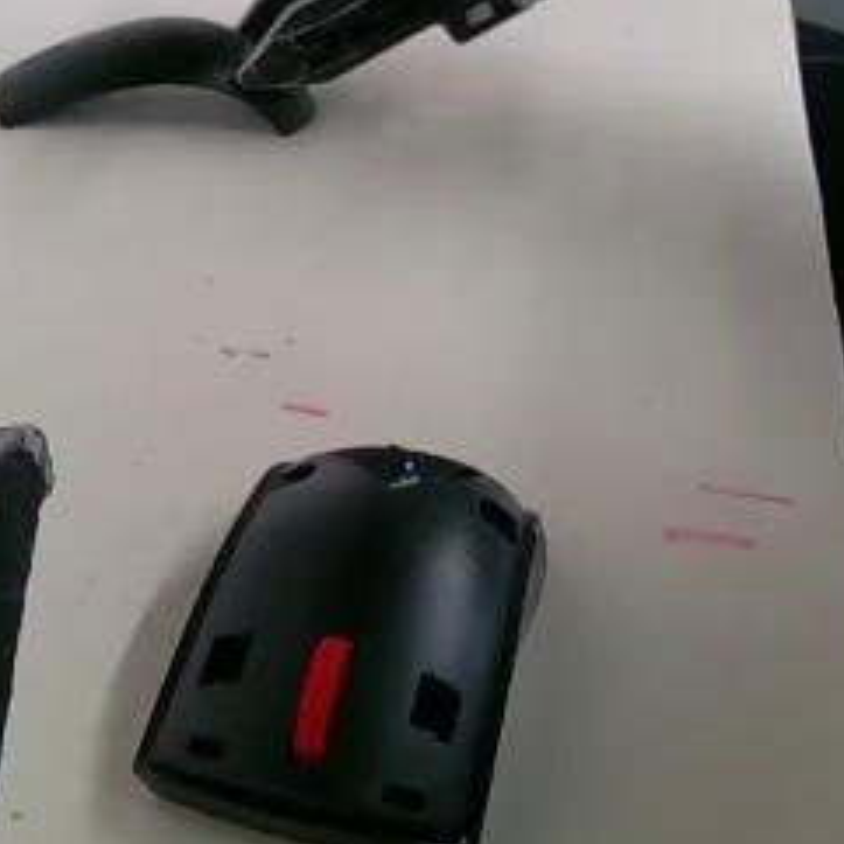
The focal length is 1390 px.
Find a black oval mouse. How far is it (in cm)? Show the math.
Location: (330, 709)
Edge pixels: (196, 605), (505, 682)
Size in the image = sqrt((505 - 196)^2 + (682 - 605)^2) = 318 px
Real size: about 5.5 cm
Distance = focal length * real size / size in the image = 1390 * 5.5 / 318 = 24.0 cm
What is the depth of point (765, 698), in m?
0.26
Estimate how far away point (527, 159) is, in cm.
47.9
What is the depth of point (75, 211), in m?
0.41
